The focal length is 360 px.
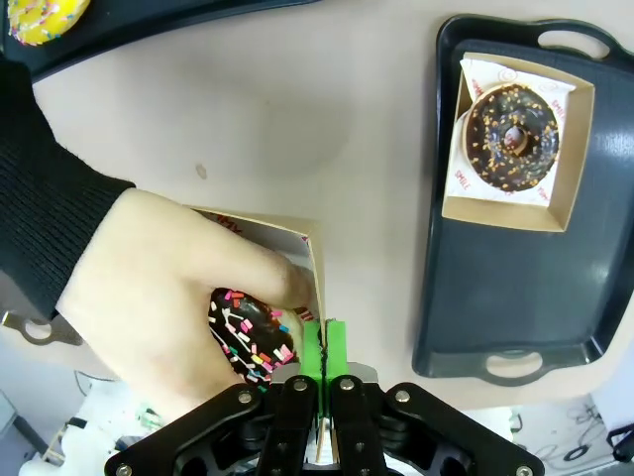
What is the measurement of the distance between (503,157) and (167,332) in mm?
270

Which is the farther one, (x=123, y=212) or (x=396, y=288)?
(x=396, y=288)

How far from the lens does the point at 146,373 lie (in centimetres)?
13.6

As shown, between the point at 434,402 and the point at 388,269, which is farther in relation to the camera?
the point at 388,269

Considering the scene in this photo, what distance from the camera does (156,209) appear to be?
0.140m

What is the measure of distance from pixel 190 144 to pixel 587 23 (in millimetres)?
392

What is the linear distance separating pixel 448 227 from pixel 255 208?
7.55 inches

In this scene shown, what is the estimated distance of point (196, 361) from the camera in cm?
14.0

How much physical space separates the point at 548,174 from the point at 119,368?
14.55 inches

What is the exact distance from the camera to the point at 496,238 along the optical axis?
336 millimetres

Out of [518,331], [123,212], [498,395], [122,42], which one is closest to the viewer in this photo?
[123,212]

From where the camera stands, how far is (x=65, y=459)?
0.505 meters

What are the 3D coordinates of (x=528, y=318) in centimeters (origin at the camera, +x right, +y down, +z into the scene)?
(24.9, 8.7, 37.9)

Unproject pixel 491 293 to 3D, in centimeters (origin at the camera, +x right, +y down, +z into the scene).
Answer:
(18.9, 5.2, 36.6)

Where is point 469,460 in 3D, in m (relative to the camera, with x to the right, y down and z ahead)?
(0.036, 0.052, 0.071)

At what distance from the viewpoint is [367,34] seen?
267mm

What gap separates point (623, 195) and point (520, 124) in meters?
0.183

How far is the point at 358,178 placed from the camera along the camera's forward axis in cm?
32.8

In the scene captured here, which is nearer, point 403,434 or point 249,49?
point 403,434

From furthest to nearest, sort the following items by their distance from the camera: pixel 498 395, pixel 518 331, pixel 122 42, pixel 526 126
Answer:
pixel 498 395, pixel 518 331, pixel 122 42, pixel 526 126

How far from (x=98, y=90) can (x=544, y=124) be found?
43.3cm

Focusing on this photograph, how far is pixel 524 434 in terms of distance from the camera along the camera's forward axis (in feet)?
5.858

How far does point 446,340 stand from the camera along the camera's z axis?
402 mm
